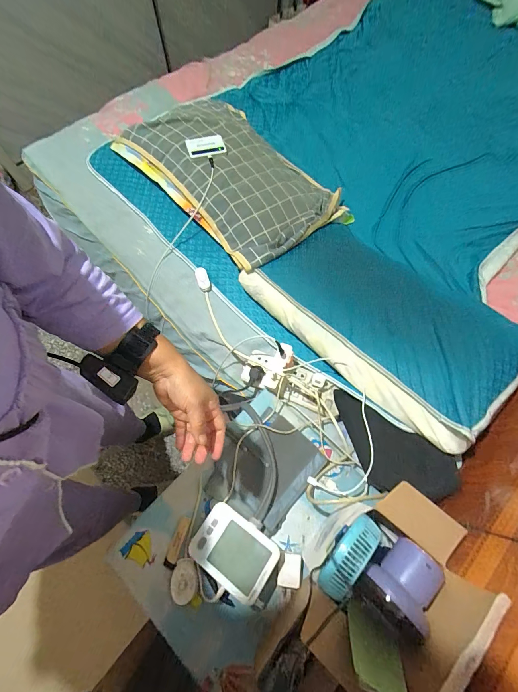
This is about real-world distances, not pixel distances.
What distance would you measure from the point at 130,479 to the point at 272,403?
0.763 metres

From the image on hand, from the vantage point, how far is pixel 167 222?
33.53 inches

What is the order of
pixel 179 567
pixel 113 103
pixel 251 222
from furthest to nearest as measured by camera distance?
pixel 113 103
pixel 251 222
pixel 179 567

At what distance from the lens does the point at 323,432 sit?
2.059ft

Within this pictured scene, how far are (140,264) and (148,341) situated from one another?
1.802ft

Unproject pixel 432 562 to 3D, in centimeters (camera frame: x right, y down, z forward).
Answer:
(21.0, 26.2, 37.4)

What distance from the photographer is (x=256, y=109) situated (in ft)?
3.585

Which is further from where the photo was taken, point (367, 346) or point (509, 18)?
point (509, 18)

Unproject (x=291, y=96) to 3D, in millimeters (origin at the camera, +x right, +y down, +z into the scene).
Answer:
(112, -860, 1069)

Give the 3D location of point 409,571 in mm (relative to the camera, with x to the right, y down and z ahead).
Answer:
(181, 270, 370)

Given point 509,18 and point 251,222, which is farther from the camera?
point 509,18

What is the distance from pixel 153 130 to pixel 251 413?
0.838m

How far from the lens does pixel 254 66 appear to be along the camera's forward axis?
3.960 ft

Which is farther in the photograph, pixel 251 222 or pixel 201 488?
pixel 251 222

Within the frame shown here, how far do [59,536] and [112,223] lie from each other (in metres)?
0.794

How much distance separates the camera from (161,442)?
1.154 metres

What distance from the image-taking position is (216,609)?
0.516 metres

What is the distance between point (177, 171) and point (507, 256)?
91.4cm

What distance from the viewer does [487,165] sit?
1071 mm

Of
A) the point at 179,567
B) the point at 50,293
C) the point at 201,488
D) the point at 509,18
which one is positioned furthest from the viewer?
the point at 509,18

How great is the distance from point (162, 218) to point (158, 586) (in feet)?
2.741

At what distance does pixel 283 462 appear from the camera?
0.595m

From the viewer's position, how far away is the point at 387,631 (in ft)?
1.168
